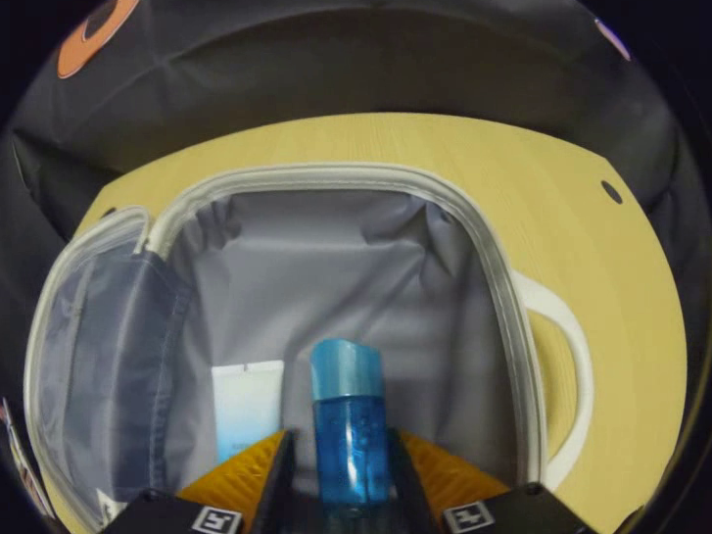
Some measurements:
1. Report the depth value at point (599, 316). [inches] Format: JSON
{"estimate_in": 9.8}
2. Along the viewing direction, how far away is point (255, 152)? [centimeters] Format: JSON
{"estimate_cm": 41.5}
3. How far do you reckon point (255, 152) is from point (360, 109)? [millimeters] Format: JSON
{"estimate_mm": 225}
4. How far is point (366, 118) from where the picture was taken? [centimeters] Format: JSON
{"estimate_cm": 46.7}
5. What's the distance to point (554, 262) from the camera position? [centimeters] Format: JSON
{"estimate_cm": 28.8}
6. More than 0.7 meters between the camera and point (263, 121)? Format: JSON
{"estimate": false}
